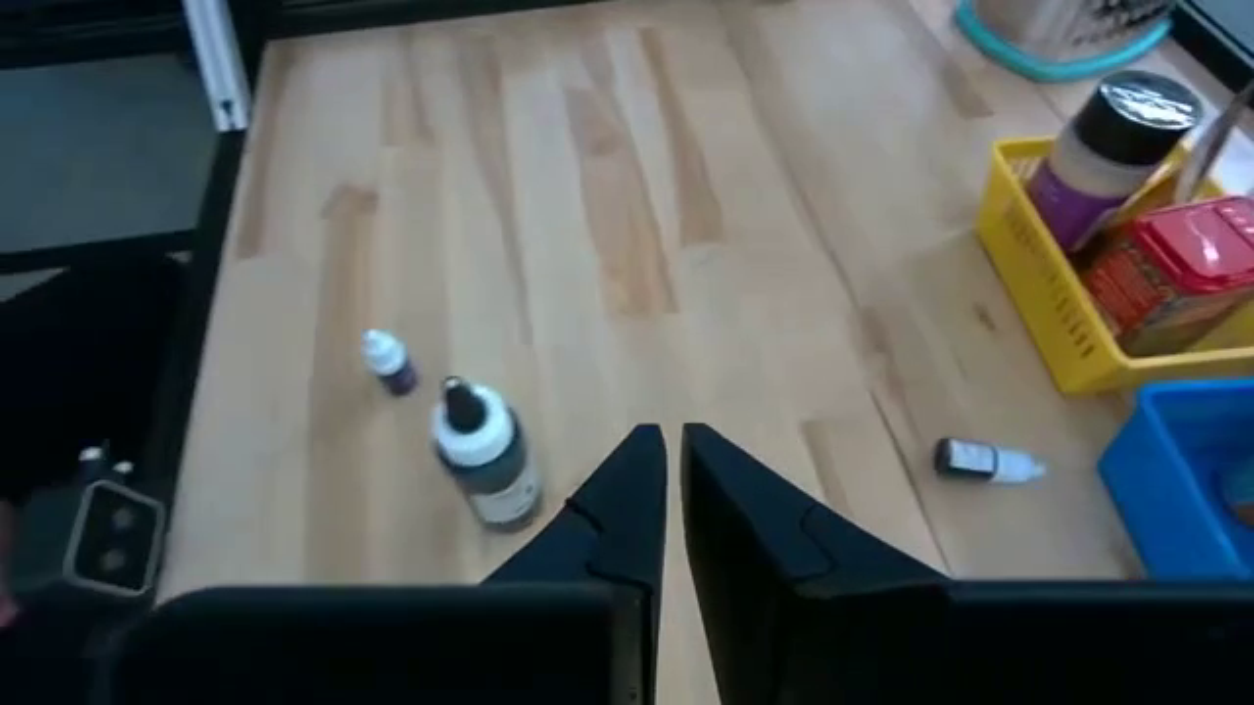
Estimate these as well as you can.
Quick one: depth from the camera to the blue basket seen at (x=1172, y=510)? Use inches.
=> Around 10.3 inches.
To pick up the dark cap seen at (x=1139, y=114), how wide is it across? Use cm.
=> Around 4.2 centimetres.
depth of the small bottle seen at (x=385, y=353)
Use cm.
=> Around 31.4 centimetres.
